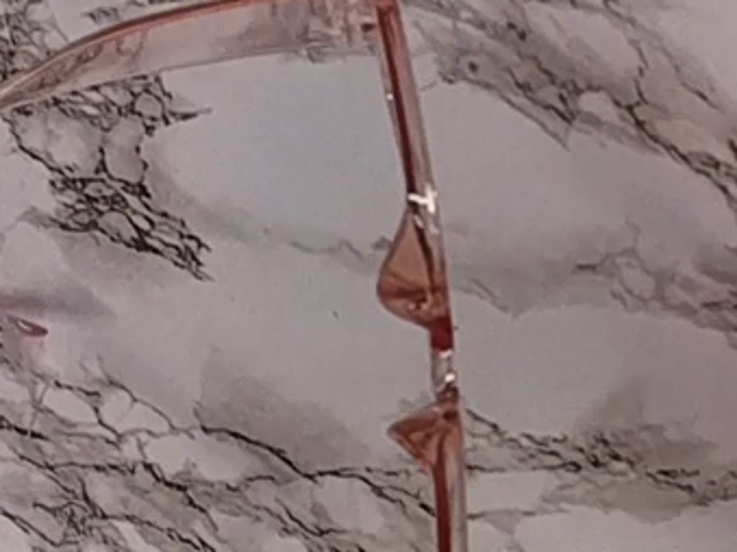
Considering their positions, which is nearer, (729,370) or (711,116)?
(729,370)

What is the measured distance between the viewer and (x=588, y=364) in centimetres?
21.2

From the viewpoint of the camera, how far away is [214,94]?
248 millimetres

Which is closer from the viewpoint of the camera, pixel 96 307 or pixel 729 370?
pixel 729 370

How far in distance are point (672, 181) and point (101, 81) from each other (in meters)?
0.20

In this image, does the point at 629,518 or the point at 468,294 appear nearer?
the point at 629,518

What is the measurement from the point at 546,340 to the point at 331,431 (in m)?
0.07

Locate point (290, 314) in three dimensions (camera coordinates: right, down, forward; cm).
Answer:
(-2.3, 1.1, 22.4)

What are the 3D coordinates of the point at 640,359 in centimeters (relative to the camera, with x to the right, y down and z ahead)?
(8.0, 2.5, 21.0)

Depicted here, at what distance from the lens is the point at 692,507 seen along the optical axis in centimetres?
19.7

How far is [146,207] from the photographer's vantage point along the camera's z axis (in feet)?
0.78

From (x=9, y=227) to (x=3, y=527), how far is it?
101 mm

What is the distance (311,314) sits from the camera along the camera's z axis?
22.4 cm

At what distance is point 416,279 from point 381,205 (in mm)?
26

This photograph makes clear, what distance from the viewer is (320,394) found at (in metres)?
0.22

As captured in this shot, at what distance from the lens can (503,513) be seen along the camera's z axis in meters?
0.20

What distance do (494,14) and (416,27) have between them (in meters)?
0.03

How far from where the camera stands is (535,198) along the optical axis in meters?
0.23

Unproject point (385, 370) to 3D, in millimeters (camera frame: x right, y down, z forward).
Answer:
(5, 27, 217)

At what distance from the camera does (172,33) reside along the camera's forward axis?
0.843 feet

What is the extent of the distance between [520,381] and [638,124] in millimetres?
93
